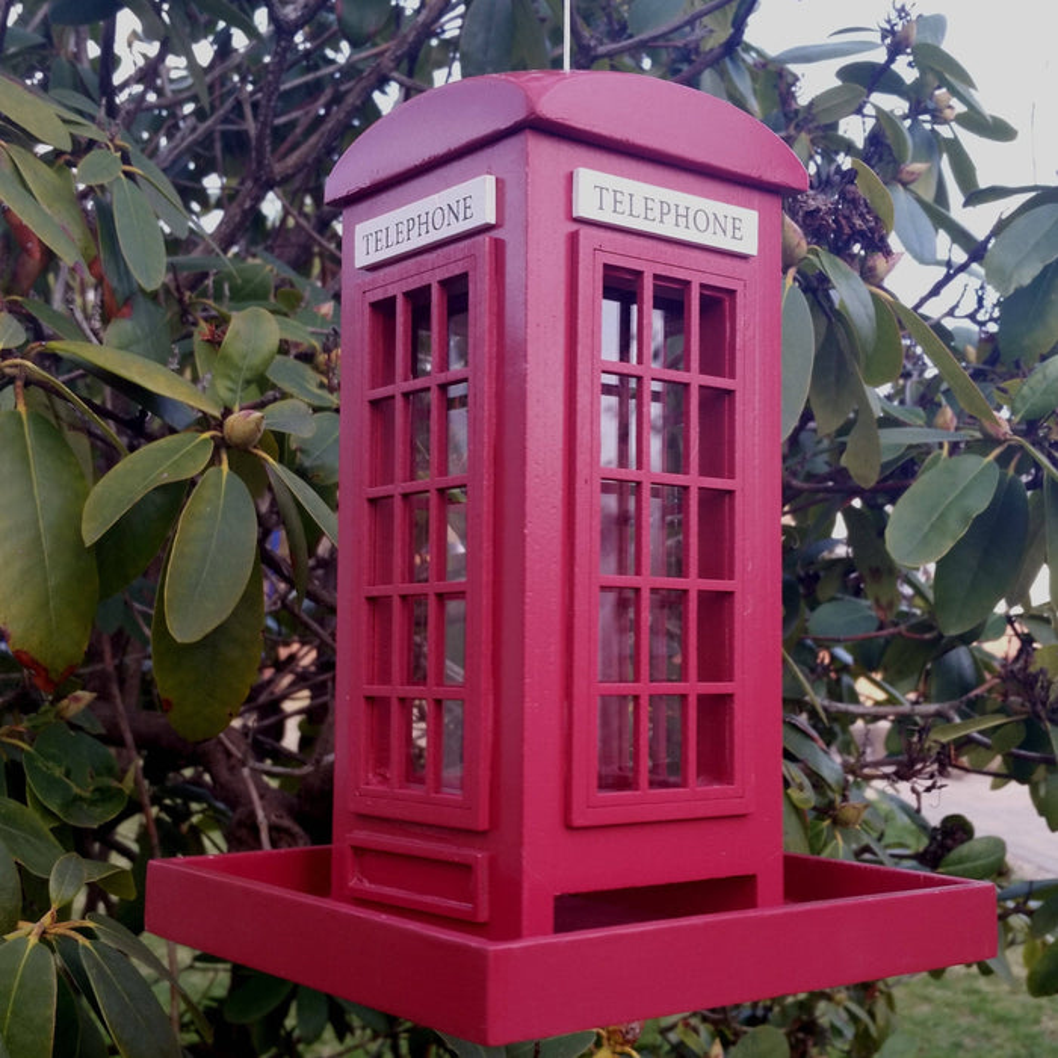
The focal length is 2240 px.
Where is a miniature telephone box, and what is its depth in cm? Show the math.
Position in the image: (564, 587)
Edges: (556, 73), (564, 1025)
Size in the image = √((564 - 556)² + (1025 - 73)²) = 952 px
True size ≈ 25.6 cm
Distance = focal length × true size / size in the image = 2240 × 25.6 / 952 = 60.2 cm
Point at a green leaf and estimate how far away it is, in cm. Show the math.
Position in the image: (210, 665)
Edges: (174, 729), (259, 564)
Size in the image = √((259 - 174)² + (729 - 564)²) = 186 px
True size ≈ 6.0 cm
Distance = focal length × true size / size in the image = 2240 × 6.0 / 186 = 72.3 cm
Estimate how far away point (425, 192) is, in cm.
62.4
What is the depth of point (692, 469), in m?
0.613
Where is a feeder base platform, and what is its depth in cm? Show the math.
Position in the image: (576, 962)
Edges: (147, 925), (993, 949)
Size in the image = √((993 - 147)² + (949 - 925)²) = 846 px
True size ≈ 21.3 cm
Distance = focal length × true size / size in the image = 2240 × 21.3 / 846 = 56.4 cm
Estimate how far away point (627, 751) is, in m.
0.612
